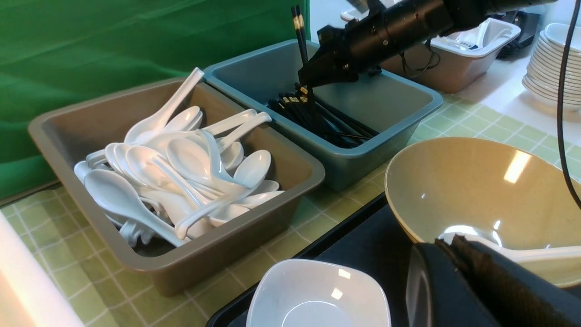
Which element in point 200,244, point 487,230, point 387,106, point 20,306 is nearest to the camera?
point 20,306

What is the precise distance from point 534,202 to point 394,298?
0.202 metres

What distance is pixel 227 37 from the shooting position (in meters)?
0.700

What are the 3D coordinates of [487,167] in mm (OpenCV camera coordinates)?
(237, -1, 502)

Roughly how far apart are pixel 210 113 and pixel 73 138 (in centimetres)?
18.8

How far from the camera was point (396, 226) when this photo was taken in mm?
499

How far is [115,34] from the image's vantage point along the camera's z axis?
56.7cm

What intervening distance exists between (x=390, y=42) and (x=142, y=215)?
36.4 cm

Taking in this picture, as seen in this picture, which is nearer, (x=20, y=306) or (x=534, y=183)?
(x=20, y=306)

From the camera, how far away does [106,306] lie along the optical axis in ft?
1.331

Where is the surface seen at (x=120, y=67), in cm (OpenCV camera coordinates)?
(-24.9, -14.6, 59.6)

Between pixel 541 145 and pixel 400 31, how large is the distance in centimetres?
34.2

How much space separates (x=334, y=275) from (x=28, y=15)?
1.508ft

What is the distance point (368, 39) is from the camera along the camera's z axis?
20.56 inches

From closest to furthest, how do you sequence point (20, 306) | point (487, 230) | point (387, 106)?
1. point (20, 306)
2. point (487, 230)
3. point (387, 106)

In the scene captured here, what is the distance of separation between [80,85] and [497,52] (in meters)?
0.778

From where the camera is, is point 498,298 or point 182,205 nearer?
point 498,298

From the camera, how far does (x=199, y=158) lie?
0.505m

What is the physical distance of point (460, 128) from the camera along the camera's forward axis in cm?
70.4

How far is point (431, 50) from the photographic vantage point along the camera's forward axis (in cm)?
72.5

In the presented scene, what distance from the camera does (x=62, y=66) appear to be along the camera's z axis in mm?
540

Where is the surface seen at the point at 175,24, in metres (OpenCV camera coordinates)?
(-0.176, -0.218, 0.623)

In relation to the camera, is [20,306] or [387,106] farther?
[387,106]
